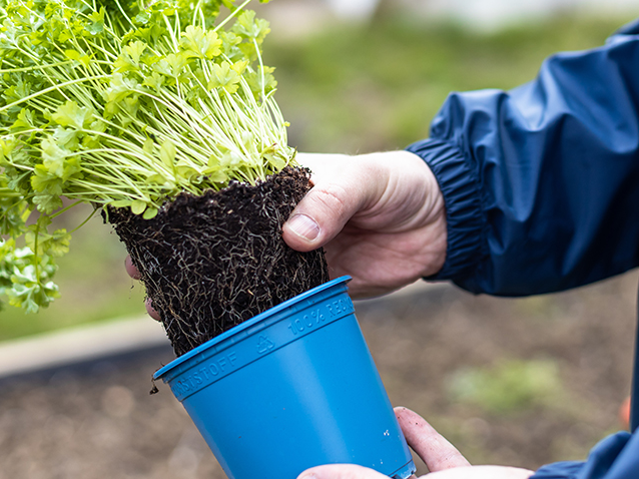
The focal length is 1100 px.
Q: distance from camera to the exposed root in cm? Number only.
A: 56.3
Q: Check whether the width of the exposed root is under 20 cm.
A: Yep
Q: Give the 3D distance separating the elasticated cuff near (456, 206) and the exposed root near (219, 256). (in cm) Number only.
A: 16.5
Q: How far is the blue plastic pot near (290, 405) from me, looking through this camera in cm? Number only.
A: 54.6
